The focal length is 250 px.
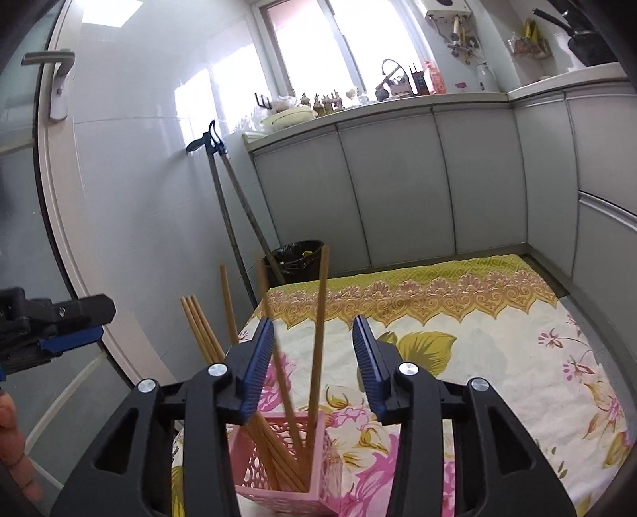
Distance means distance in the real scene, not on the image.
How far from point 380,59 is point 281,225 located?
1336 mm

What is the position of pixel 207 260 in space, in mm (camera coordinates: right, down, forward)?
(-317, -8, 686)

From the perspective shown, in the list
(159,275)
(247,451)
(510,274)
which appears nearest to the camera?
(247,451)

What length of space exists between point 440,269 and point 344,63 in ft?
5.203

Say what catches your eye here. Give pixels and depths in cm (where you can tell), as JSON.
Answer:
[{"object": "holder", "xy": [286, 469], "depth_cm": 14.2}, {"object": "glass door", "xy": [51, 199]}]

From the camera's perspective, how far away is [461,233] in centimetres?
91.5

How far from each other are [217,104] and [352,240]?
82.7 cm

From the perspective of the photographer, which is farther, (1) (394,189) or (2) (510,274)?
(1) (394,189)

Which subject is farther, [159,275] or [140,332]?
[159,275]

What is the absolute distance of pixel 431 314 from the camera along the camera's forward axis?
0.358 metres

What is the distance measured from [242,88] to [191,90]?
0.453 m

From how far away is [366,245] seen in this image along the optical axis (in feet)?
3.439

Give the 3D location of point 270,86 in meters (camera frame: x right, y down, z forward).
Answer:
(-0.304, -1.257, 1.389)

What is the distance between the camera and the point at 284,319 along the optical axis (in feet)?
1.512

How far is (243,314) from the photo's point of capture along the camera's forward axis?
80.3 cm

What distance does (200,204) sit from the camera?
68.2 cm

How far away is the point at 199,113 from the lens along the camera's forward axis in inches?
26.81

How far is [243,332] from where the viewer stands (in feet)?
1.514
